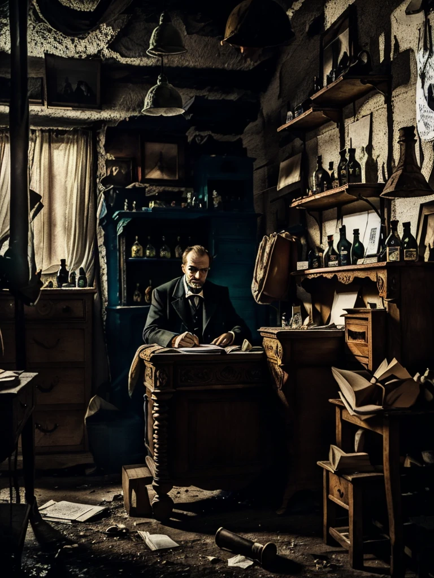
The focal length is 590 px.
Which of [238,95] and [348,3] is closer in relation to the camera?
[348,3]

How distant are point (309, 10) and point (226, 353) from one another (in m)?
3.13

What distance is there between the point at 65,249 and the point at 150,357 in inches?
105

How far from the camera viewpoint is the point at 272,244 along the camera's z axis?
4852 mm

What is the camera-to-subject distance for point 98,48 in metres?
5.87

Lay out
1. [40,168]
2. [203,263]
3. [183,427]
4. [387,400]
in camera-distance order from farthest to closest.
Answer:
[40,168] > [203,263] > [183,427] > [387,400]

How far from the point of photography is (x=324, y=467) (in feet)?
10.6

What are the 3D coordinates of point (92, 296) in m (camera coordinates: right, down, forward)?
(-1.10, 0.06, 5.25)

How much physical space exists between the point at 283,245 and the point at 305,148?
0.99 m

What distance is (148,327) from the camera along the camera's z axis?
456cm

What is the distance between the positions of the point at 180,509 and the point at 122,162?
3.59 meters

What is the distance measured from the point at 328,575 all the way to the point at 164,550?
2.94 ft

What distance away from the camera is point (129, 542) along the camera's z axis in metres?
3.32

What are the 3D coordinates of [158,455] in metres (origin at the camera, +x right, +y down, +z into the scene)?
(-0.37, 1.05, 3.70)

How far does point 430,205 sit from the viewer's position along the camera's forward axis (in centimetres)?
347

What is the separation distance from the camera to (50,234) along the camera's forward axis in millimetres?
5992

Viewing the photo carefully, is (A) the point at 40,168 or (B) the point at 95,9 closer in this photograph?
(B) the point at 95,9

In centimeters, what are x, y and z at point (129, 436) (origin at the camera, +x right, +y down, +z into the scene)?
(-75, 127, 507)

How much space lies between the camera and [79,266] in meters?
6.02

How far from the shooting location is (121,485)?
4.58 metres

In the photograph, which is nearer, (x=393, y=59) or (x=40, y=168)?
(x=393, y=59)

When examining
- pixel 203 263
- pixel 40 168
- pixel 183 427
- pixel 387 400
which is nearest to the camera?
pixel 387 400

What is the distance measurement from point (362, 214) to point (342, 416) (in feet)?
5.18
